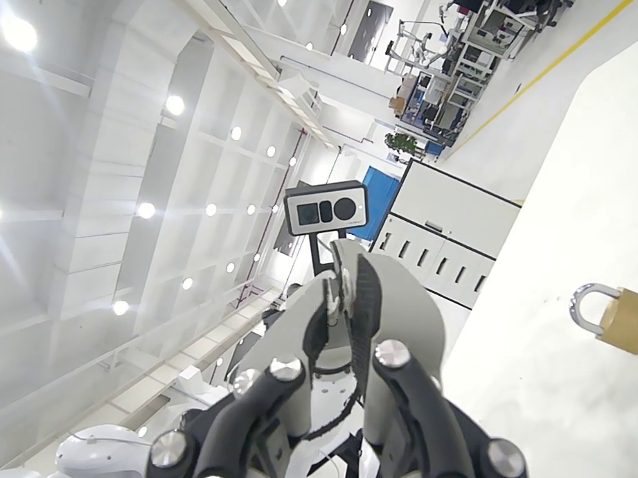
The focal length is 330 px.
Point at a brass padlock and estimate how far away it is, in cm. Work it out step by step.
Pixel: (625, 326)
Endpoints: (601, 340), (622, 288)
Apparent span = √((622 − 601)² + (340 − 288)²) = 56 px
Actual span ≈ 4.3 cm
Depth = focal length × actual span ÷ apparent span = 330 × 4.3 ÷ 56 = 25.3 cm
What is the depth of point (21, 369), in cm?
324.7
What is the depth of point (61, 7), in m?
2.324
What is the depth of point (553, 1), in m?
3.154
